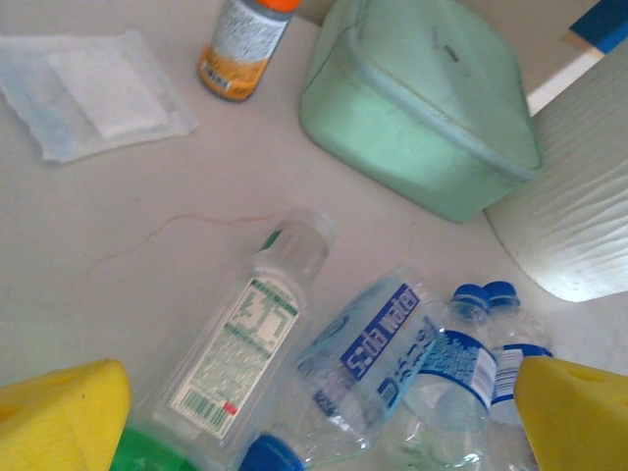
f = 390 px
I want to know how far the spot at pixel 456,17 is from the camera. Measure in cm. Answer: 43.9 cm
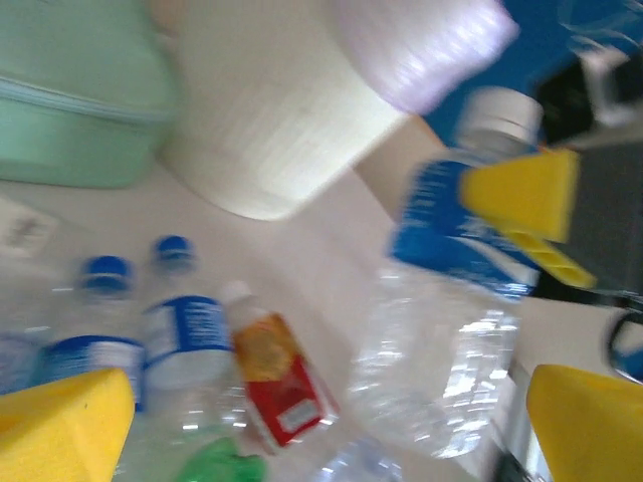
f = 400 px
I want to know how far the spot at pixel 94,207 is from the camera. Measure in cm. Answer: 32.8 cm
